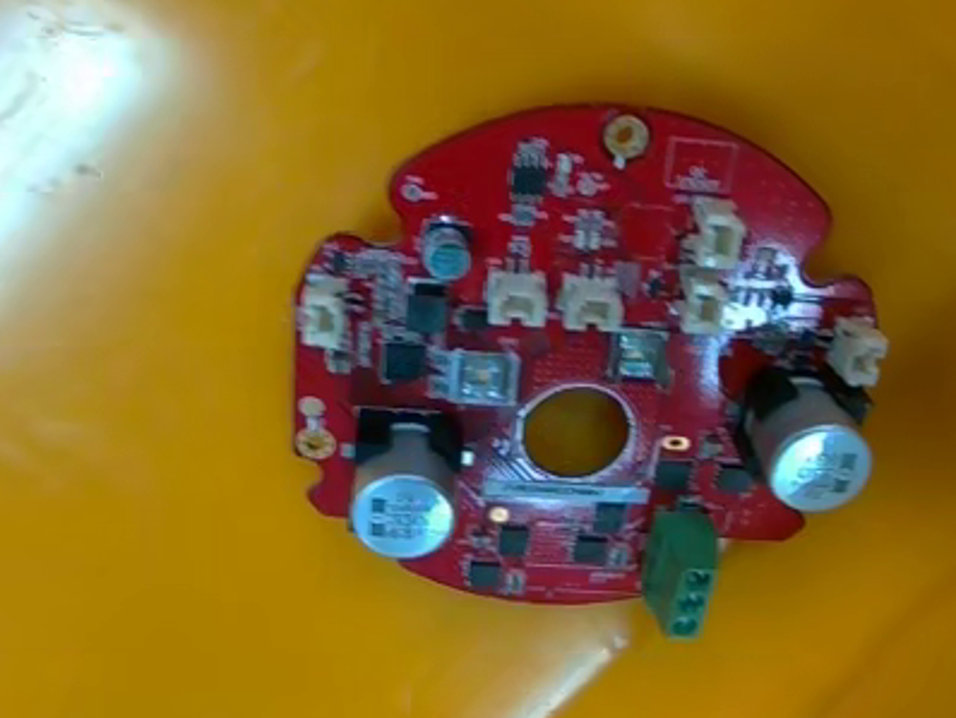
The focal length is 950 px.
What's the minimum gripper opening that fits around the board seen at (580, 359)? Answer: Around 88 mm, I'd say.
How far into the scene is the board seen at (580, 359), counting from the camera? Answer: I'd say 148 mm.
